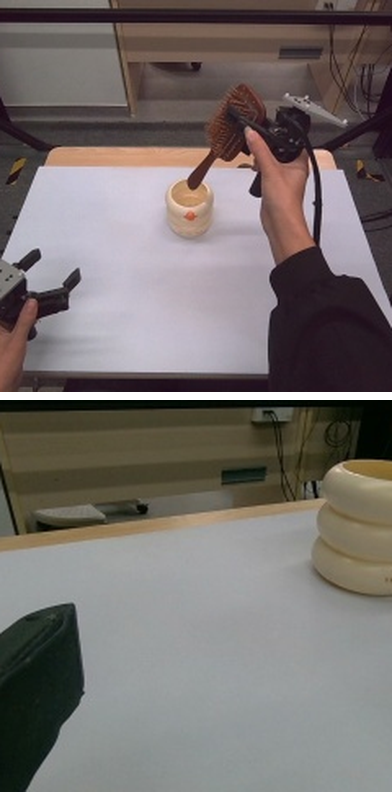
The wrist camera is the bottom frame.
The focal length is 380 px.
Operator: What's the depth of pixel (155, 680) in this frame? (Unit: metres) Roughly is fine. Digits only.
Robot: 0.24
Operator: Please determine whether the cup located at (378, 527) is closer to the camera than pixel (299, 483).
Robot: Yes.
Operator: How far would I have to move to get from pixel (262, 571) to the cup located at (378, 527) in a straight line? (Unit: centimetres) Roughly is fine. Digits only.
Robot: 11
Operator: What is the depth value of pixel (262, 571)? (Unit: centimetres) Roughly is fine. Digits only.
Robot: 37
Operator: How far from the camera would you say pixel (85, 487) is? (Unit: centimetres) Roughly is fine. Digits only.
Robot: 141
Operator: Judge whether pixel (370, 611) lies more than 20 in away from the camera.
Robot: No.
